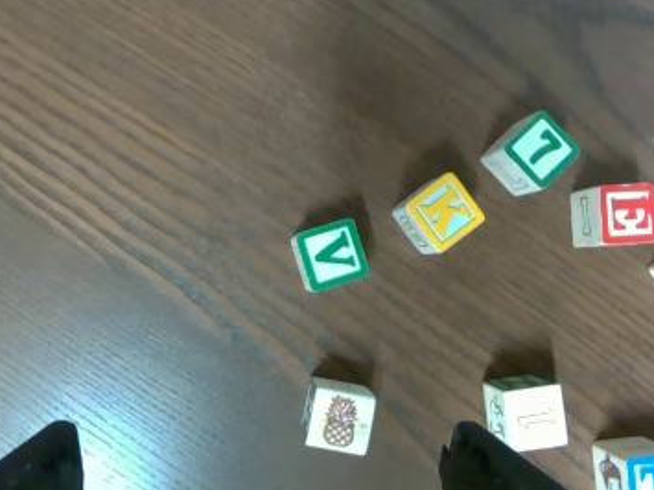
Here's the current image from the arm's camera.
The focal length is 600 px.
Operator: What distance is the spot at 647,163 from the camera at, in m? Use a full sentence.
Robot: The camera sees the spot at 647,163 at a depth of 0.356 meters.
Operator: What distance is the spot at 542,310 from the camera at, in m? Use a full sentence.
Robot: The camera sees the spot at 542,310 at a depth of 0.344 meters.
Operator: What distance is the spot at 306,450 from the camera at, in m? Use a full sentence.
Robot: The camera sees the spot at 306,450 at a depth of 0.322 meters.
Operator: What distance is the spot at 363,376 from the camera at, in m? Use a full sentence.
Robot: The camera sees the spot at 363,376 at a depth of 0.328 meters.
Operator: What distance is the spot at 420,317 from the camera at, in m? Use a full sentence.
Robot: The camera sees the spot at 420,317 at a depth of 0.334 meters.
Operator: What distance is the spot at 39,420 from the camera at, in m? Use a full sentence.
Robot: The camera sees the spot at 39,420 at a depth of 0.302 meters.
